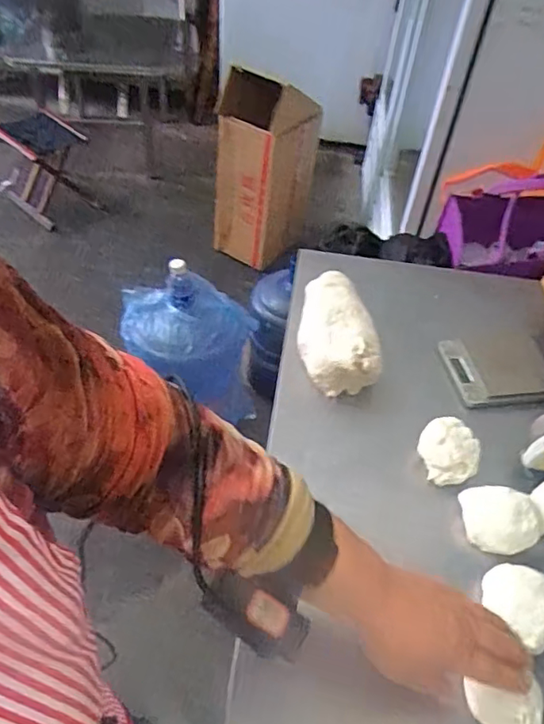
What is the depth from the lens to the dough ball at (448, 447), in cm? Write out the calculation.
Edges: (448, 416), (448, 486)
Real size across the line of sight ~ 7.4 cm
Size in pixels = 486 - 416 = 70 px
Focal length ~ 560 px
Distance from the camera = focal length * real size / size in pixels = 560 * 7.4 / 70 = 59.2 cm
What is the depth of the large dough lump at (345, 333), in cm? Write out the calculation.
Edges: (310, 281), (357, 394)
Real size across the line of sight ~ 15.5 cm
Size in pixels = sqrt((357 - 310)**2 + (394 - 281)**2) = 122 px
Distance from the camera = focal length * real size / size in pixels = 560 * 15.5 / 122 = 71.1 cm
